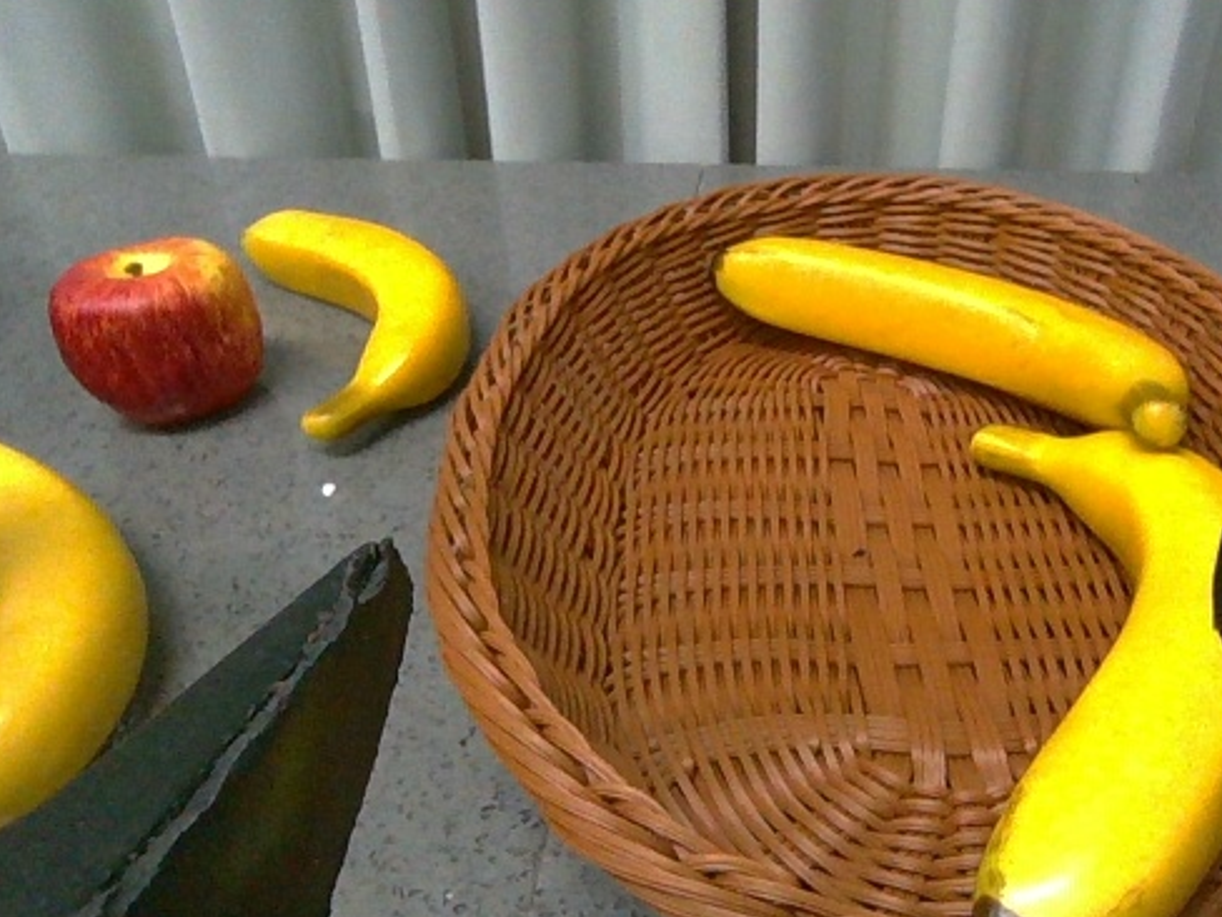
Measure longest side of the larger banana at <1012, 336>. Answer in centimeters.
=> Around 17.3 cm.
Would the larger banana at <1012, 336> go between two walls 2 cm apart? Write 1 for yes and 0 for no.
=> 0
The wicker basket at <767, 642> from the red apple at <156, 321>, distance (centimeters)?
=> Around 24.8 cm.
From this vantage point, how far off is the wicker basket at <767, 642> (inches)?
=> Around 11.1 in.
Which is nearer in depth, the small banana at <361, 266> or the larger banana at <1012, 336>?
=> The larger banana.
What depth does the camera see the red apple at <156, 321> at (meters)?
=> Around 0.360 m.
